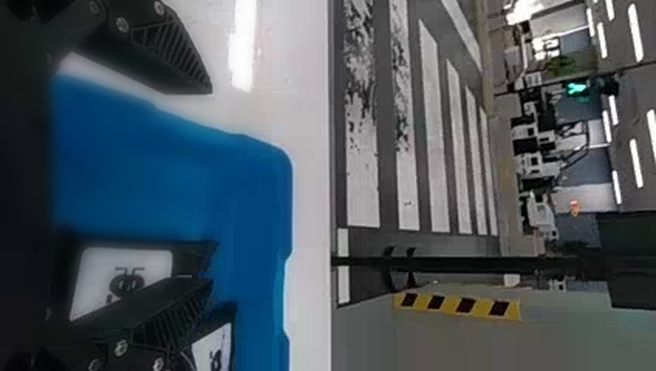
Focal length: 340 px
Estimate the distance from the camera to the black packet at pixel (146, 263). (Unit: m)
0.28
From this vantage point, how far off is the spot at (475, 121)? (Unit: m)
5.43
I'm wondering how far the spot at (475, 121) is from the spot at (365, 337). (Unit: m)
4.47
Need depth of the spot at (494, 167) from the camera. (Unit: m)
6.29
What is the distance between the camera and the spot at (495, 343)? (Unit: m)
1.93
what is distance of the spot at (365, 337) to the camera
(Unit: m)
2.01
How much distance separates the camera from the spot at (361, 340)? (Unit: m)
1.97
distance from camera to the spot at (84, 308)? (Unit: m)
0.25
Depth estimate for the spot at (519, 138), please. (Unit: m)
7.58
